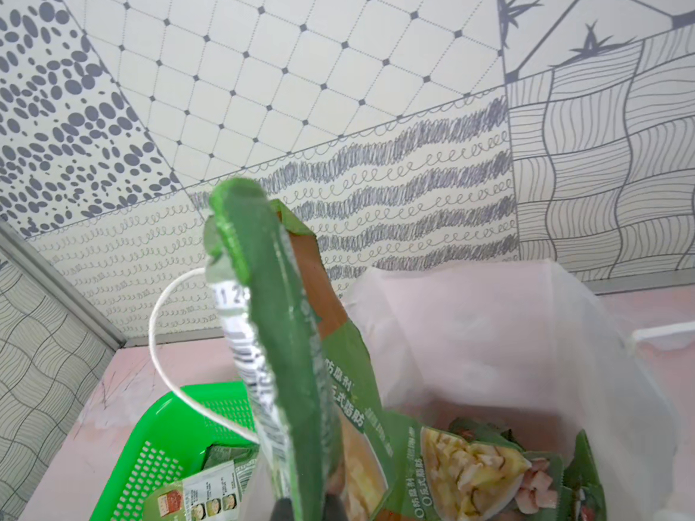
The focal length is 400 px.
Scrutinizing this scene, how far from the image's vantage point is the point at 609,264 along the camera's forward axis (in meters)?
0.543

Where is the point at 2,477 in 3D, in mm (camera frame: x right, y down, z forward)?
(-581, 340, 591)

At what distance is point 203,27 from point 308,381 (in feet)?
1.452

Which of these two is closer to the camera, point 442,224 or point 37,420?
point 442,224

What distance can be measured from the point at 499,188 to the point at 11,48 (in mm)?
601

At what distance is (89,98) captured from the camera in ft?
1.585

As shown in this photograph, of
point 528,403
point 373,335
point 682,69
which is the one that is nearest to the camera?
point 373,335

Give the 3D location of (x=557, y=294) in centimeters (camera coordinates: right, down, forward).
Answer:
(12.3, 2.0, 25.4)

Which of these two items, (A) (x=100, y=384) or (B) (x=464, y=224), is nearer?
(B) (x=464, y=224)

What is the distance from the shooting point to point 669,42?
390 millimetres

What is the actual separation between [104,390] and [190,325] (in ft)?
0.655

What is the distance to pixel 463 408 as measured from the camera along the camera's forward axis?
0.393m

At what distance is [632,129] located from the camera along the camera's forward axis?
0.437 metres

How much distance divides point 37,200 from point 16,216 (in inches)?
3.00

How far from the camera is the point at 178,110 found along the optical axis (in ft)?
1.573

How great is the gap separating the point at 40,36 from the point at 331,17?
13.43 inches

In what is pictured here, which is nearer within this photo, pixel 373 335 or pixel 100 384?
pixel 373 335

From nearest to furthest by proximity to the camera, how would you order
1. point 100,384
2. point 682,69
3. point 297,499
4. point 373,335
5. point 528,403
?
point 297,499, point 373,335, point 528,403, point 682,69, point 100,384

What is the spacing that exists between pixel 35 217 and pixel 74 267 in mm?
107

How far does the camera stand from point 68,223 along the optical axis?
0.630 meters

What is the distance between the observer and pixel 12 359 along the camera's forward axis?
0.640 m

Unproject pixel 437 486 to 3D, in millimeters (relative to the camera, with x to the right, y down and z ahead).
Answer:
(64, 155, 293)

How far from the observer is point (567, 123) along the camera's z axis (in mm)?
440
